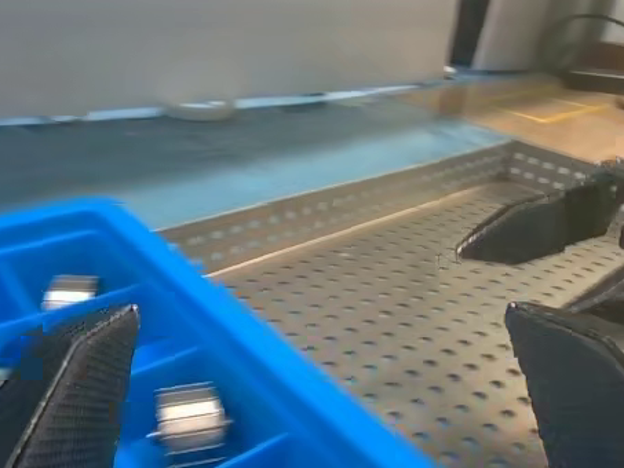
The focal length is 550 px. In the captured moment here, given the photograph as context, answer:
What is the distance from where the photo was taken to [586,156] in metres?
0.648

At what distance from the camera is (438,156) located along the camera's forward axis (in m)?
0.605

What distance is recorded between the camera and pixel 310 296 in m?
0.329

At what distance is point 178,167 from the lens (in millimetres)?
508

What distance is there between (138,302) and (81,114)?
41.6 centimetres

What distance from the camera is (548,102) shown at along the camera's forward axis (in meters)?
0.880

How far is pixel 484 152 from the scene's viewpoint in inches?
20.19

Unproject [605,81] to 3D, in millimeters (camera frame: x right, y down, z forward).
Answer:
(499, -259, 984)

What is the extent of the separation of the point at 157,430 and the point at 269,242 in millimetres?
192

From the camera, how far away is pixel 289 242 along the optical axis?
0.380 m

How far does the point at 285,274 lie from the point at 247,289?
1.24 inches

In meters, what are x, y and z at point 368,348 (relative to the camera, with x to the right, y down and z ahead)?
(0.030, 0.061, 0.287)

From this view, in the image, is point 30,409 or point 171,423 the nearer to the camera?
point 30,409

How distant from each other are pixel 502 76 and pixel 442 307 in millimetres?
842

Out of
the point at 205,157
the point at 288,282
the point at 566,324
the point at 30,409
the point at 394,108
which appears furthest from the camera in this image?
the point at 394,108

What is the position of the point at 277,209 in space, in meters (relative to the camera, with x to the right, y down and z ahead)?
(-0.023, -0.016, 0.364)

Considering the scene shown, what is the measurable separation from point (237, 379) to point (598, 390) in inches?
5.51

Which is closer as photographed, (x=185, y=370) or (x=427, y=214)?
(x=185, y=370)

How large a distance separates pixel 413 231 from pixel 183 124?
1.081 feet

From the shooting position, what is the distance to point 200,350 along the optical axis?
0.214 meters

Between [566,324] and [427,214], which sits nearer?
[566,324]

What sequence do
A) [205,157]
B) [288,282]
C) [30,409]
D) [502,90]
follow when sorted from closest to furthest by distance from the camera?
[30,409] < [288,282] < [205,157] < [502,90]

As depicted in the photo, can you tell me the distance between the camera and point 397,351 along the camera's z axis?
287mm
